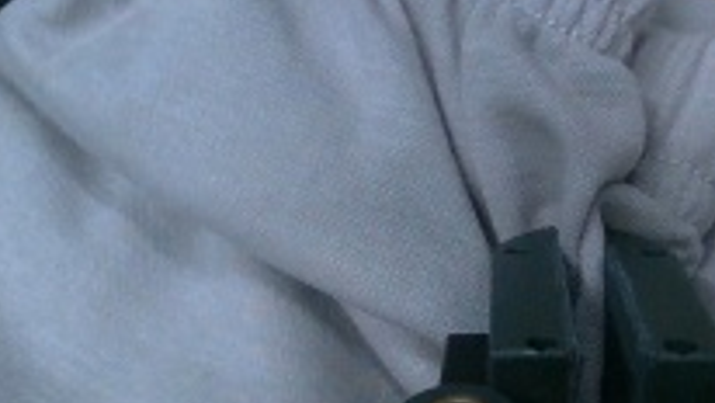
At what distance from the camera does the grey cloth at pixel (x=199, y=196) appear, in centimetres? Don't guess: give None if it isn't shown.
=> 11.0cm.
camera to point (x=102, y=178) distance pls
Measure in centimetres.
=> 13.1cm.
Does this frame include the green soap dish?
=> Nope.
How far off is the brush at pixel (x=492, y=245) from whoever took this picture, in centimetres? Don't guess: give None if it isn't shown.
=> None
Please estimate how far point (x=508, y=262) lies from point (x=109, y=359). Measure in centimetres.
=> 5.6cm.
